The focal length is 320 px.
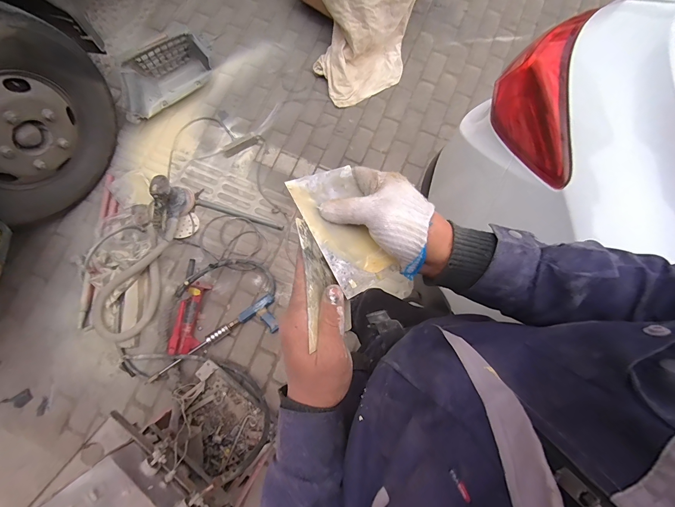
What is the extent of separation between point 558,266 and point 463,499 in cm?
22.6

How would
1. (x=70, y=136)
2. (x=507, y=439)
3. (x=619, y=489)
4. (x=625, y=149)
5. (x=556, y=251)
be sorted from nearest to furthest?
(x=619, y=489) < (x=507, y=439) < (x=556, y=251) < (x=625, y=149) < (x=70, y=136)

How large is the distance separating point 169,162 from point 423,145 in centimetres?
125.9

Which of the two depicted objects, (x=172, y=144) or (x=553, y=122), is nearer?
(x=553, y=122)

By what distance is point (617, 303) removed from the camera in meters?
0.308

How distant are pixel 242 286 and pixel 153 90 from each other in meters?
1.099

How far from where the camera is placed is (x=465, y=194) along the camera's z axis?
932 mm

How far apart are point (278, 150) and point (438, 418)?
150.2 cm

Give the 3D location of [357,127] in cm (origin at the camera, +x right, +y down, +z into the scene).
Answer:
(10.4, -64.0, 161.1)

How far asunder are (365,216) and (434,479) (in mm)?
218

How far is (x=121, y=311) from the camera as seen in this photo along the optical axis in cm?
136.4

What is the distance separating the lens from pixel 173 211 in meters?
1.407

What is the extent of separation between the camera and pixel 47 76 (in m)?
1.141

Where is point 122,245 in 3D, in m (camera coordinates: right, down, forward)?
(-0.939, -0.035, 1.383)

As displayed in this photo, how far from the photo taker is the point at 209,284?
1423mm

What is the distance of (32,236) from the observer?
1.423 m

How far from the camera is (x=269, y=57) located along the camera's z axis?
5.421 ft

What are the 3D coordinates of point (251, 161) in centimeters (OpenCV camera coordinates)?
(-42.1, -44.9, 154.8)

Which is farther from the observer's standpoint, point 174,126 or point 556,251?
point 174,126

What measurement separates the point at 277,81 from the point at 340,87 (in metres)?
0.328

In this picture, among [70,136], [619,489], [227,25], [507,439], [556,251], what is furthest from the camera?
[227,25]

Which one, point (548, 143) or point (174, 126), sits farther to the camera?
point (174, 126)

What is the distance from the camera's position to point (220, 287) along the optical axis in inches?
57.37
